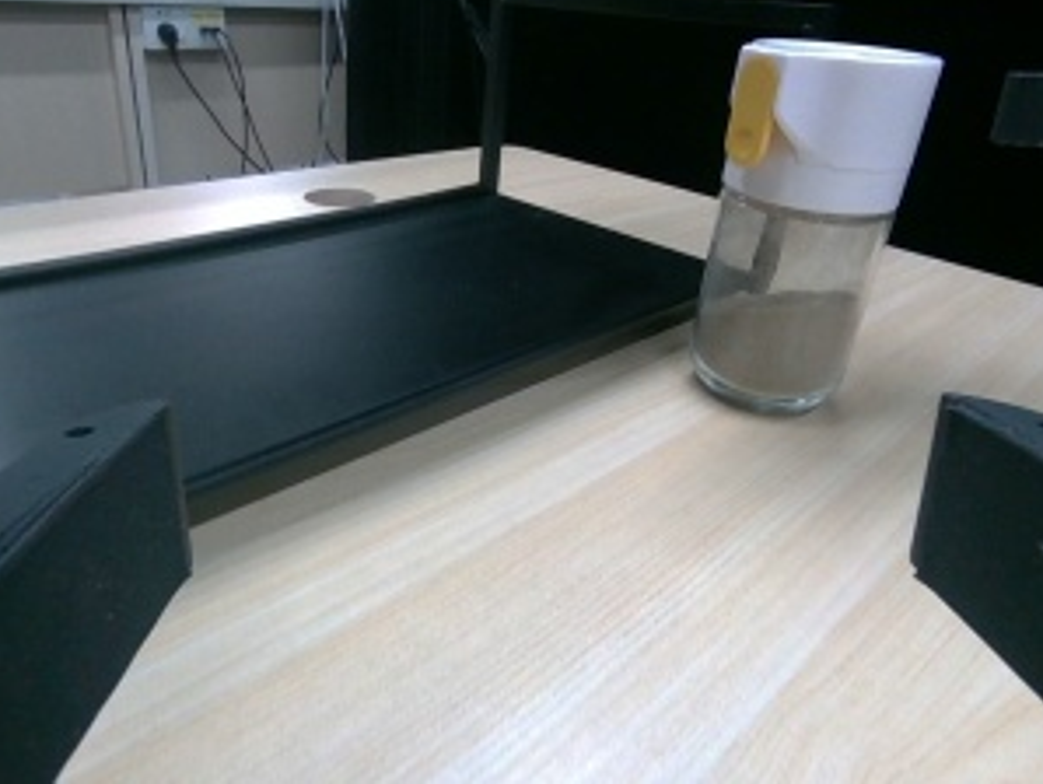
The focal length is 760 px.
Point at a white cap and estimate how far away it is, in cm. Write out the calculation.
Location: (827, 103)
Edges: (733, 115), (917, 138)
Apparent size = sqrt((917 - 733)^2 + (138 - 115)^2) = 185 px
Real size ≈ 5.6 cm
Depth = focal length * real size / apparent size = 760 * 5.6 / 185 = 23.0 cm
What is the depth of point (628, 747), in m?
0.15
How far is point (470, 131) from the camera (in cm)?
169.4
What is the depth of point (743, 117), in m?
0.24
